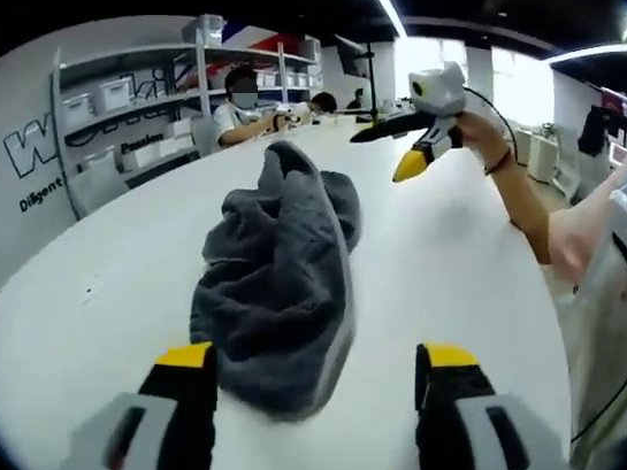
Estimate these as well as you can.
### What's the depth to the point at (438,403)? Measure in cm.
5.6 cm

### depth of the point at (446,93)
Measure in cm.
25.2 cm

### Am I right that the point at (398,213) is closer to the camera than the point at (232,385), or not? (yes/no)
no

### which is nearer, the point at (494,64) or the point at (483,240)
the point at (483,240)

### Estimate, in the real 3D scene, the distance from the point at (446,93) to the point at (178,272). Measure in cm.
44.1 cm

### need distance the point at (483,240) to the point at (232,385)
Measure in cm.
34.4 cm

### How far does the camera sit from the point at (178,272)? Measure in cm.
29.5 cm

